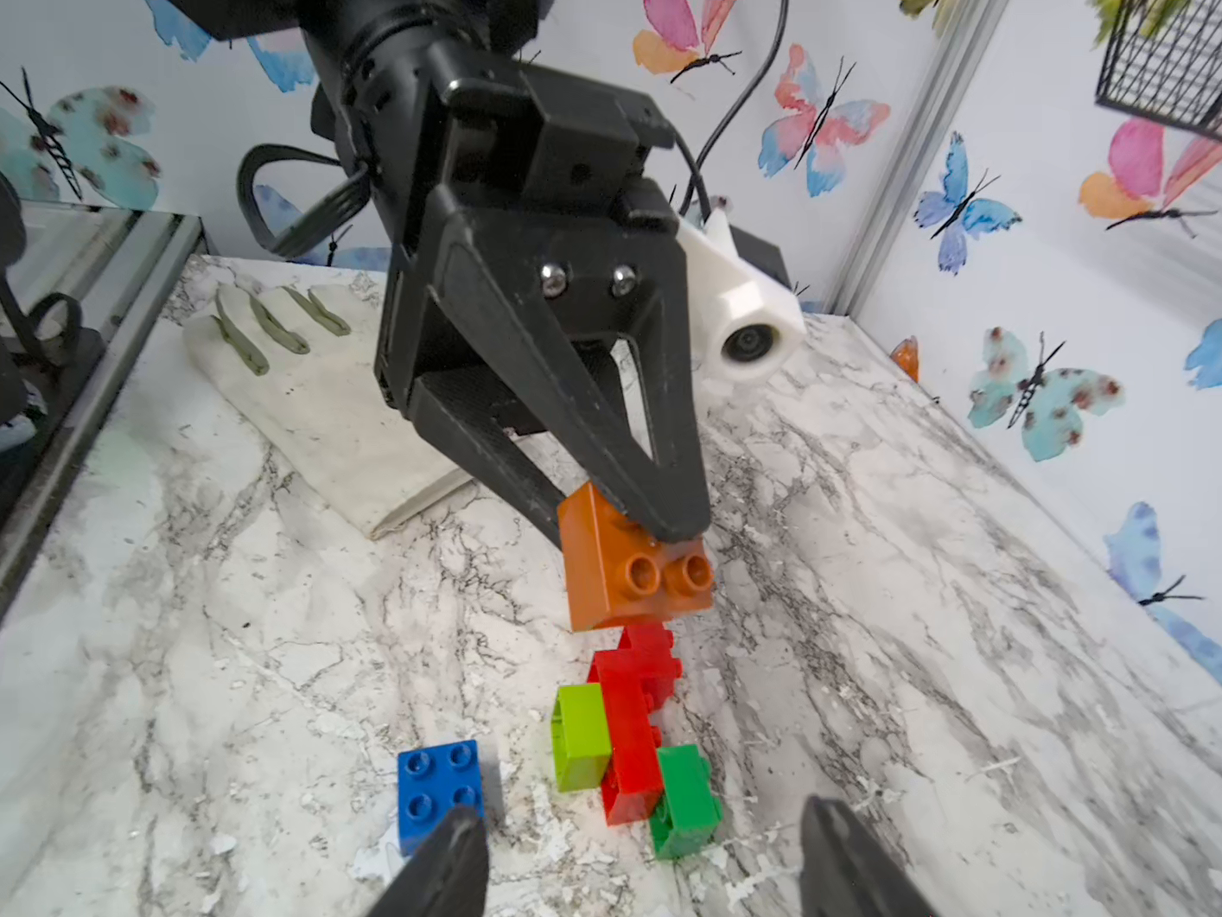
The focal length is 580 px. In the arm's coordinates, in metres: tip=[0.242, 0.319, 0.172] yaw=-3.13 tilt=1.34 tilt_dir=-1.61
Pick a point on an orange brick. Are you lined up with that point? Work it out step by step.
Orange brick: pixel (636, 579)
Spot straight below the gripper: below the picture
Error right in the picture ≈ 0.000 m
Error up in the picture ≈ 0.049 m
Picture right, in the arm's axes = (cos(yaw), sin(yaw)) = (cos(-3.13), sin(-3.13)) = (-1.000, -0.012)
Picture up, in the arm's axes = (-sin(yaw), cos(yaw)) = (0.012, -1.000)
Move = error right × picture right + error up × picture up = 0.000 × (-1.000, -0.012) + 0.049 × (0.012, -1.000) = (0.001, -0.049) m
Target = tip + move = (0.242, 0.319) + (0.001, -0.049) = (0.243, 0.270) m
Distance to move = √(0.001² + (-0.049)²) = 0.049 m
Lined up (within 0.02 m)? 0.049 ≥ 0.02, so no
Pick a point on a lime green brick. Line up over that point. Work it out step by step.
Lime green brick: pixel (578, 712)
Spot straight below the gripper: below the picture
Error right in the picture ≈ 0.006 m
Error up in the picture ≈ 0.099 m
Picture right, in the arm's axes = (cos(yaw), sin(yaw)) = (cos(-3.13), sin(-3.13)) = (-1.000, -0.012)
Picture up, in the arm's axes = (-sin(yaw), cos(yaw)) = (0.012, -1.000)
Move = error right × picture right + error up × picture up = 0.006 × (-1.000, -0.012) + 0.099 × (0.012, -1.000) = (-0.005, -0.099) m
Target = tip + move = (0.242, 0.319) + (-0.005, -0.099) = (0.237, 0.220) m
Distance to move = √((-0.005)² + (-0.099)²) = 0.099 m
Lined up before moving (within 0.02 m)? 0.099 ≥ 0.02, so no
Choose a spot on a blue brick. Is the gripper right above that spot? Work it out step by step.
Blue brick: pixel (440, 777)
Spot straight below the gripper: below the picture
Error right in the picture ≈ -0.046 m
Error up in the picture ≈ 0.073 m
Picture right, in the arm's axes = (cos(yaw), sin(yaw)) = (cos(-3.13), sin(-3.13)) = (-1.000, -0.012)
Picture up, in the arm's axes = (-sin(yaw), cos(yaw)) = (0.012, -1.000)
Move = error right × picture right + error up × picture up = -0.046 × (-1.000, -0.012) + 0.073 × (0.012, -1.000) = (0.047, -0.072) m
Target = tip + move = (0.242, 0.319) + (0.047, -0.072) = (0.289, 0.247) m
Distance to move = √(0.047² + (-0.072)²) = 0.086 m
Lined up (within 0.02 m)? 0.086 ≥ 0.02, so no
